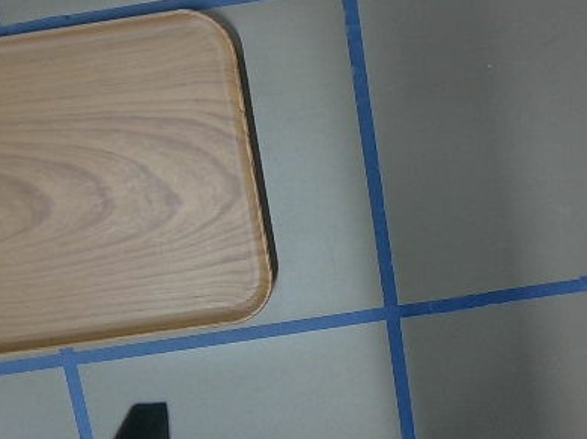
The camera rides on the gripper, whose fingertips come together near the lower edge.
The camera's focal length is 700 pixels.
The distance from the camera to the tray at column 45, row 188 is 0.49 metres.
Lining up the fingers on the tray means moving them 0.21 metres left and 0.01 metres up.
